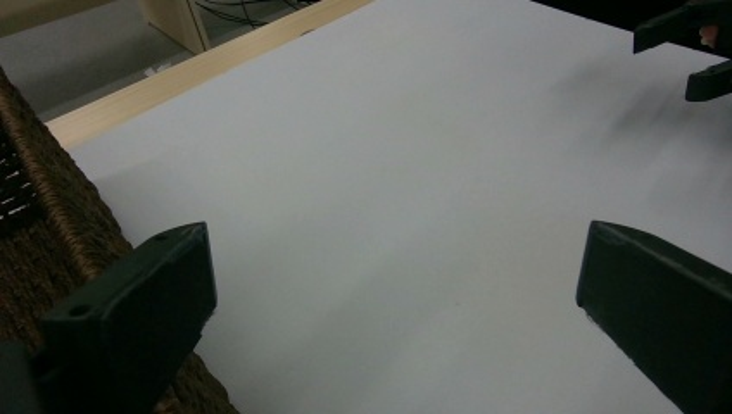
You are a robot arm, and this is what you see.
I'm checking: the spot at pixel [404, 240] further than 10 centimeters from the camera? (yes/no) Yes.
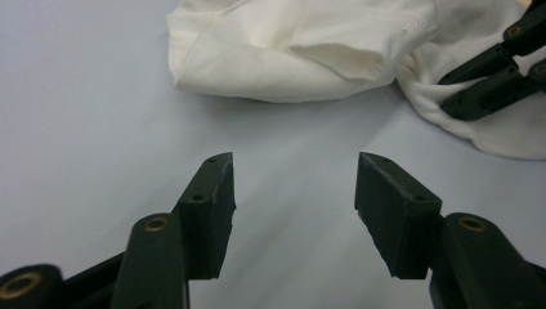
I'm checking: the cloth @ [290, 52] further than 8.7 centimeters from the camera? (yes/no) Yes.
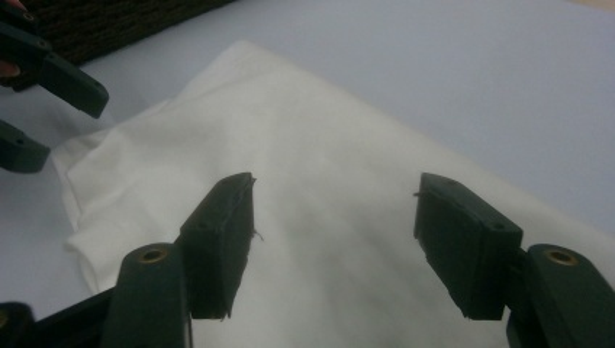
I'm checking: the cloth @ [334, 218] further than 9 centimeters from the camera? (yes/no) Yes.
